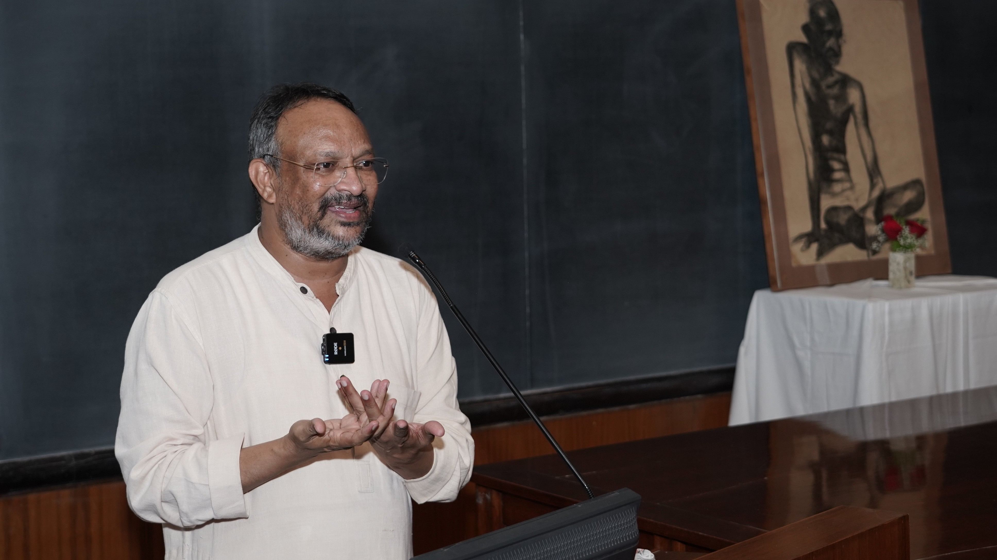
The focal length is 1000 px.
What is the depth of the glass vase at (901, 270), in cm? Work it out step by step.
Opposite edges: (901, 252), (901, 288)
Actual size: about 16.2 cm
Size in pixels = 288 - 252 = 36 px
Depth = focal length * actual size / size in pixels = 1000 * 16.2 / 36 = 450.0 cm
